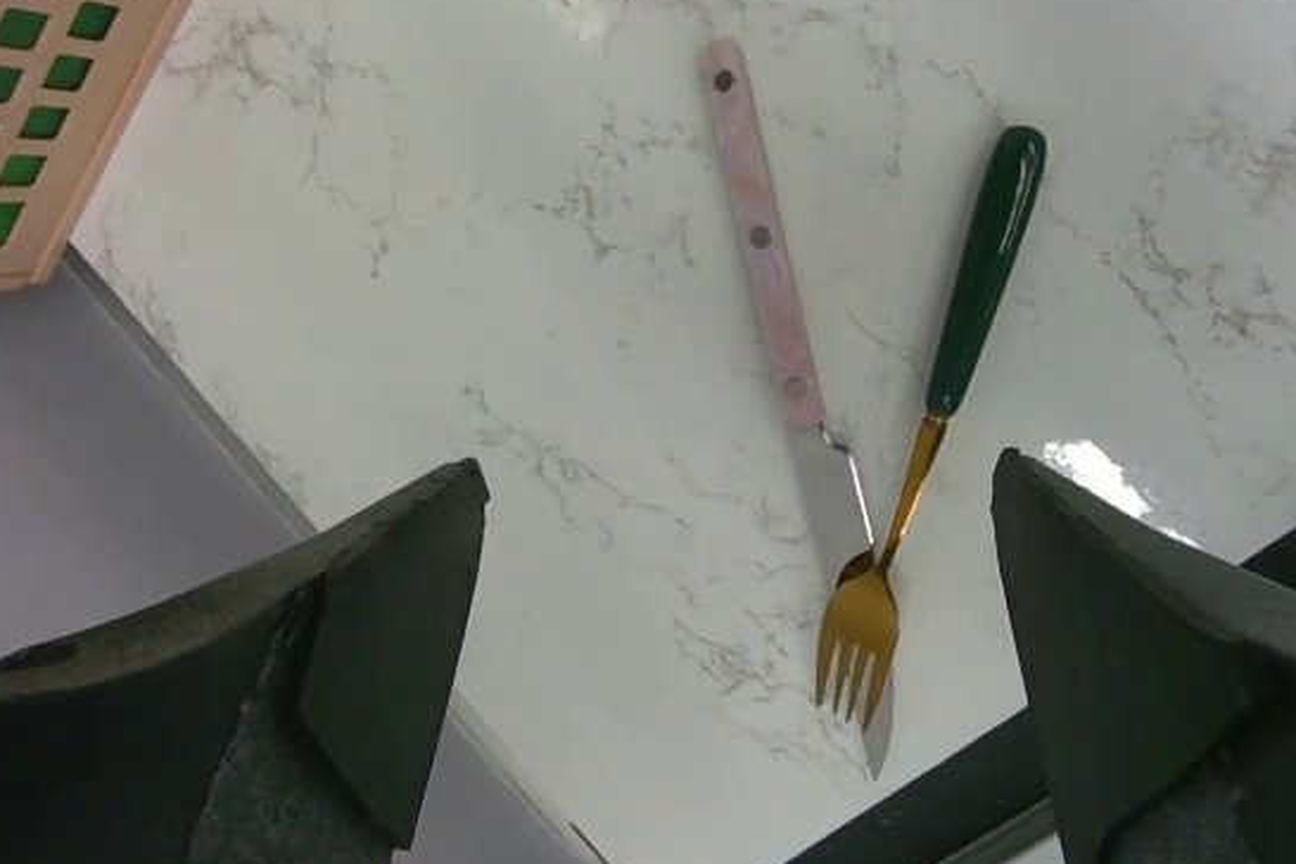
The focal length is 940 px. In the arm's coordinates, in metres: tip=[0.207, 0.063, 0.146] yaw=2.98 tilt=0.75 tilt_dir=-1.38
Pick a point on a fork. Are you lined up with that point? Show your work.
Fork: at (860, 625)
Going straight down, the gripper lands at: (879, 346)
Offset right in the picture: about -0.002 m
Offset up in the picture: about -0.085 m
Picture right, in the arm's axes = (cos(yaw), sin(yaw)) = (cos(2.98), sin(2.98)) = (-0.987, 0.161)
Picture up, in the arm's axes = (-sin(yaw), cos(yaw)) = (-0.161, -0.987)
Move = offset right * picture right + offset up * picture up = -0.002 * (-0.987, 0.161) + (-0.085) * (-0.161, -0.987) = (0.016, 0.084) m
Goal = tip + move = (0.207, 0.063) + (0.016, 0.084) = (0.223, 0.147) m
Distance to move = sqrt(0.016^2 + 0.084^2) = 0.086 m
Lined up (within 0.02 m)? 0.086 >= 0.02, so no
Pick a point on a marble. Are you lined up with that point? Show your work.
Marble: at (411, 210)
Going straight down, the gripper lands at: (879, 346)
Offset right in the picture: about -0.156 m
Offset up in the picture: about 0.039 m
Picture right, in the arm's axes = (cos(yaw), sin(yaw)) = (cos(2.98), sin(2.98)) = (-0.987, 0.161)
Picture up, in the arm's axes = (-sin(yaw), cos(yaw)) = (-0.161, -0.987)
Move = offset right * picture right + offset up * picture up = -0.156 * (-0.987, 0.161) + 0.039 * (-0.161, -0.987) = (0.148, -0.064) m
Goal = tip + move = (0.207, 0.063) + (0.148, -0.064) = (0.355, -0.001) m
Distance to move = sqrt(0.148^2 + (-0.064)^2) = 0.161 m
Lined up (within 0.02 m)? 0.161 >= 0.02, so no
